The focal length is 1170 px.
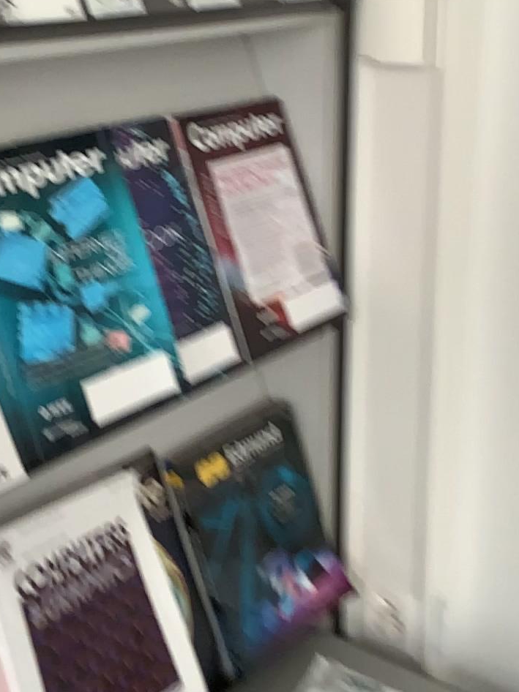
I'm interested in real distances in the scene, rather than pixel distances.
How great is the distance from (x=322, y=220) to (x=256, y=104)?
0.52ft

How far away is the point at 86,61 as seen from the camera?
1.13m

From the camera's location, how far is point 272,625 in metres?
1.37

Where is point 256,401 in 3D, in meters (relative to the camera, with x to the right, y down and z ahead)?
(0.00, 0.07, 1.43)

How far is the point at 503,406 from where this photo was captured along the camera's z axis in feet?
4.59

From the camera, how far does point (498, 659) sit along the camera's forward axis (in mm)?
1500

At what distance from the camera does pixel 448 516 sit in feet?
4.66

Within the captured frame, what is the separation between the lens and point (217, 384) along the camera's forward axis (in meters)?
1.20

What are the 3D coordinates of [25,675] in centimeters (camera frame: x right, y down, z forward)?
(-22, 30, 111)

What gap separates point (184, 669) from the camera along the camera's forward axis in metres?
1.24

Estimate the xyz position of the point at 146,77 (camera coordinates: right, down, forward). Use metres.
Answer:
(-0.12, -0.28, 1.19)

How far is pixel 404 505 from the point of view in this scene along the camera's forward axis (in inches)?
59.0

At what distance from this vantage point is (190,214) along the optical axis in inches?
46.8
